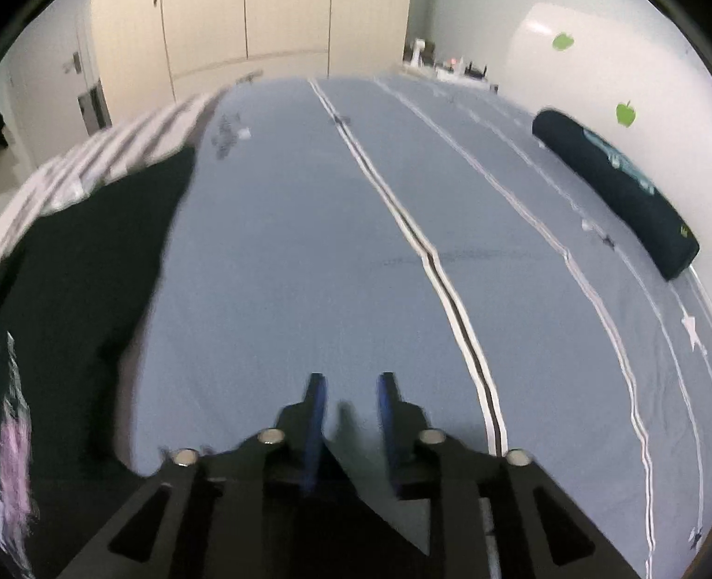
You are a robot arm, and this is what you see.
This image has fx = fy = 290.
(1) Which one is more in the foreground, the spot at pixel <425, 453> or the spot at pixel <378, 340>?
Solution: The spot at pixel <425, 453>.
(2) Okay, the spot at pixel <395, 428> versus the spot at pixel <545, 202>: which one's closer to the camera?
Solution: The spot at pixel <395, 428>.
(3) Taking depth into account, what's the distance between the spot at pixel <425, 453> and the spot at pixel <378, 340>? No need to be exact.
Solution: 13 centimeters.
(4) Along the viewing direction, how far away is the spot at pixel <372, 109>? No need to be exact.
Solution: 51 centimeters.
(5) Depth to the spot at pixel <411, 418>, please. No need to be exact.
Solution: 9 centimeters.
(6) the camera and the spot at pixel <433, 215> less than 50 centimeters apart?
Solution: Yes.
